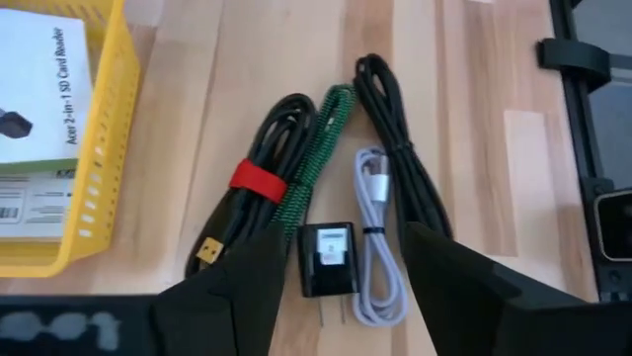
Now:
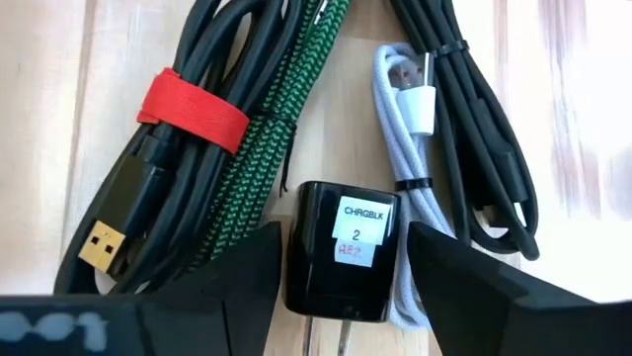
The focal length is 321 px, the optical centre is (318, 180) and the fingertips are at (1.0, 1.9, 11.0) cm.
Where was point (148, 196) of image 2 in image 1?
[234, 225]
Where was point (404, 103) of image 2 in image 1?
[369, 183]
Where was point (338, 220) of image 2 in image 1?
[319, 242]
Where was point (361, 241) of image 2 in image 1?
[334, 251]
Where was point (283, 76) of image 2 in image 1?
[306, 161]
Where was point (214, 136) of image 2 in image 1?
[268, 194]
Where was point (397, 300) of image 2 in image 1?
[360, 302]
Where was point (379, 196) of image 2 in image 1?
[340, 224]
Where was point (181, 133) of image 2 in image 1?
[251, 192]
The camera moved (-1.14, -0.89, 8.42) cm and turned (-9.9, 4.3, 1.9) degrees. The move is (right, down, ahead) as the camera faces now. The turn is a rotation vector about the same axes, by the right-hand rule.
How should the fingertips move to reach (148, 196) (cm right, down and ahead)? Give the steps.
Same point in image 1: (234, 225)
Lens distortion: small
Without the rotation = (234, 225) rotated by (9.9, -4.3, -1.9) degrees = (209, 173)
Parallax in x = 209 − 148 = 61 px
Pixels from centre = 209 − 318 = -109 px
Depth = (focal length × move right − pixels from centre × move ahead) ÷ parallax = (321 × (-1.14) − (-109) × 8.42) ÷ 61 = (-365.94 − (-917.78)) ÷ 61 = 551.84 ÷ 61 = 9.0 cm
Right of the camera = (x − centre x) × depth ÷ focal length = (148 − 318) × 9.0 ÷ 321 = -4.8 cm
Down from the camera = (y − centre y) × depth ÷ focal length = (196 − 180) × 9.0 ÷ 321 = 0.4 cm
From the fingertips = (right, down, depth) − fingertips = (-4.8, 0.4, 9.0) − (1.0, 1.9, 11.0) = (-5.8, -1.5, -2.0) cm
Between the fingers? no
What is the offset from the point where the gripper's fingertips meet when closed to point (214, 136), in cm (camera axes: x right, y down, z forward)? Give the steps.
Same point in image 1: (268, 194)
Lens distortion: small
Without the rotation = (268, 194) rotated by (9.9, -4.3, -1.9) degrees = (242, 140)
Parallax in x = 242 − 214 = 28 px
Pixels from centre = 242 − 318 = -76 px
Depth = (focal length × move right − pixels from centre × move ahead) ÷ parallax = (321 × (-1.14) − (-76) × 8.42) ÷ 28 = (-365.94 − (-639.92)) ÷ 28 = 273.98 ÷ 28 = 9.8 cm
Right of the camera = (x − centre x) × depth ÷ focal length = (214 − 318) × 9.8 ÷ 321 = -3.2 cm
Down from the camera = (y − centre y) × depth ÷ focal length = (136 − 180) × 9.8 ÷ 321 = -1.3 cm
From the fingertips = (right, down, depth) − fingertips = (-3.2, -1.3, 9.8) − (1.0, 1.9, 11.0) = (-4.2, -3.2, -1.2) cm
Between the fingers? no
